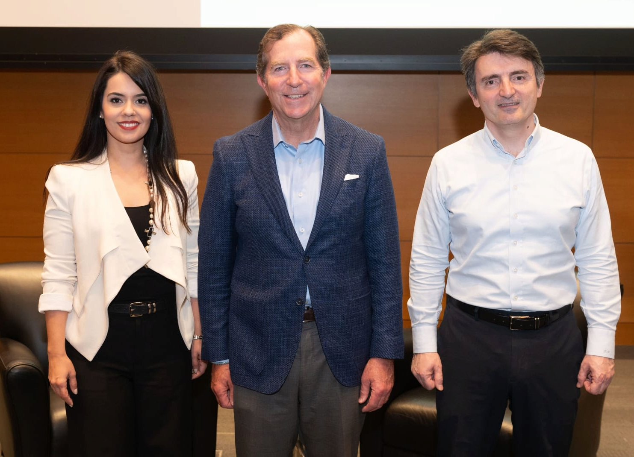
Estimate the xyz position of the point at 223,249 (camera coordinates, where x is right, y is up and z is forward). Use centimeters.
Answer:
(-30, -7, 187)

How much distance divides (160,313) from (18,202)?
11.2 feet

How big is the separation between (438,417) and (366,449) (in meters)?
0.80

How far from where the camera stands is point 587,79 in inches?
181

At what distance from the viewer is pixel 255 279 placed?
182 cm

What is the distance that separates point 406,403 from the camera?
2.63 metres

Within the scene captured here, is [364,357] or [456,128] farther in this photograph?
[456,128]

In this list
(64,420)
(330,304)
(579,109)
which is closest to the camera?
(330,304)

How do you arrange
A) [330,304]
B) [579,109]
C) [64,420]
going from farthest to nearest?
[579,109]
[64,420]
[330,304]

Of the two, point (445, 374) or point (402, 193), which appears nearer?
point (445, 374)

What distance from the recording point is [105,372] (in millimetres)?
1857

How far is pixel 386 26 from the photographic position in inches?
150

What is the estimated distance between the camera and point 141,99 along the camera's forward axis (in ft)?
6.61

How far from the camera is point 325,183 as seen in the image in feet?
5.81

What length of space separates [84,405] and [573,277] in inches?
64.6

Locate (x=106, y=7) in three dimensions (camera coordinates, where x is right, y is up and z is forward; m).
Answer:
(-1.34, 1.41, 3.75)

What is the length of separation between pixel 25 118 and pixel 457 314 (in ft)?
13.3

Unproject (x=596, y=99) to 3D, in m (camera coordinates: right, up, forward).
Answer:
(2.20, 1.02, 4.62)

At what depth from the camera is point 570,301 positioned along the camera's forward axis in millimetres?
1929

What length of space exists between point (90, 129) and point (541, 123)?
368 centimetres

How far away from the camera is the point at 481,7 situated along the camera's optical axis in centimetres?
373

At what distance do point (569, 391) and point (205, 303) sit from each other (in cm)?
119
